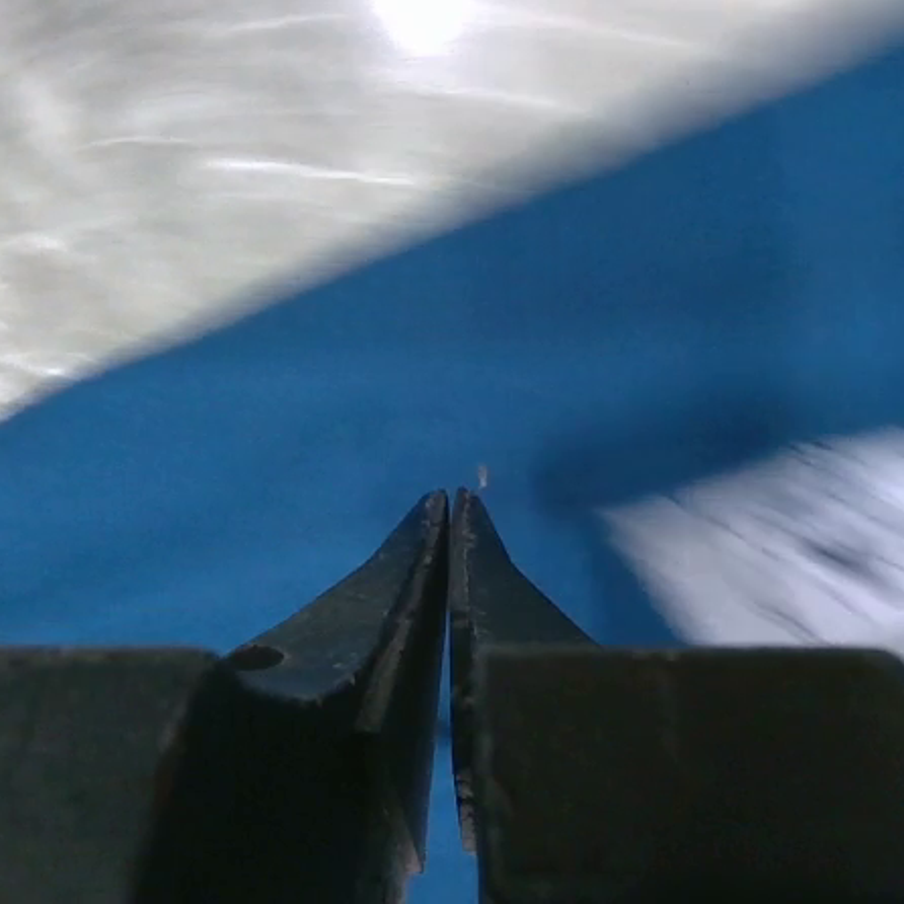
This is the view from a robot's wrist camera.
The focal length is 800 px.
**Question:** does the gripper's pointing line pass within 4.7 cm of the blue cloth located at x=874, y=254
1. Yes 2. No
**Answer:** 2

**Question:** Tell me whether the jaws would still fall short of the blue cloth once pushed 2 cm along their axis.
1. Yes 2. No
**Answer:** 1

